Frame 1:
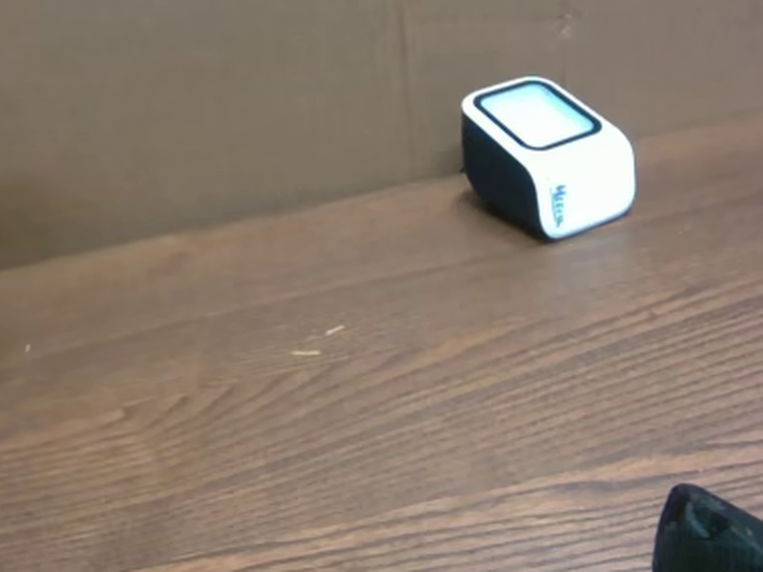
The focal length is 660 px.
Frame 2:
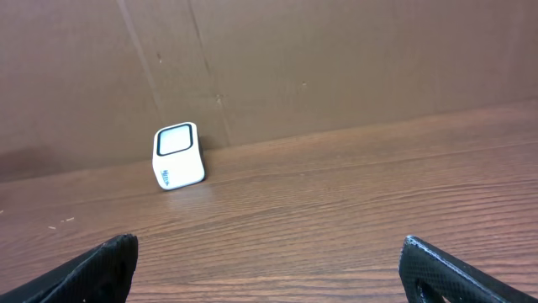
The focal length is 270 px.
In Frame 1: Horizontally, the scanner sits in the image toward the right.
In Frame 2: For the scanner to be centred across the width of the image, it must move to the right.
